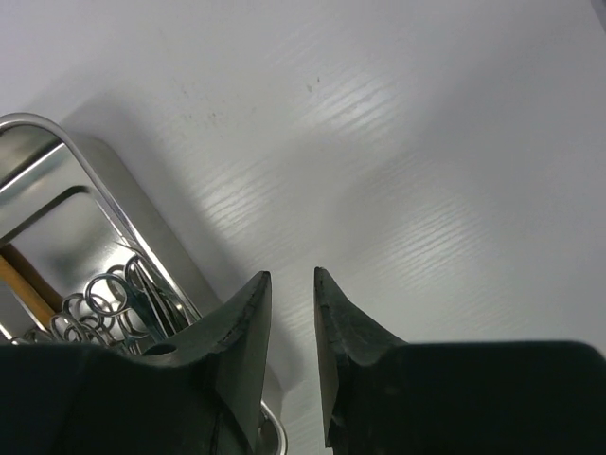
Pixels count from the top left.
- How far does pixel (x=118, y=210) lie from the point of view of this shot? Use inches. Tell me briefly.
- 7 inches from the camera.
- How far does pixel (x=285, y=415) lie from the point of view of this shot? Use inches. Tell me briefly.
- 10 inches from the camera.
- How far does pixel (x=431, y=50) lie from the point of view of this shot? Use inches. Tell me briefly.
- 8 inches from the camera.
- How far does pixel (x=228, y=148) lie from the point of view of this shot? Use inches. Tell me briefly.
- 9 inches from the camera.
- How far does pixel (x=8, y=247) lie from the point of view of this shot? Use inches. Tell me briefly.
- 10 inches from the camera.
- How far does pixel (x=563, y=145) lie from the point of view of this shot? Use inches. Tell me briefly.
- 8 inches from the camera.
- What distance is there between pixel (x=200, y=204) and pixel (x=285, y=415)? Use inches. Tell me briefly.
- The distance is about 6 inches.
- Is distance camera to pixel (x=200, y=204) smaller than 5 inches? (Y/N)
- N
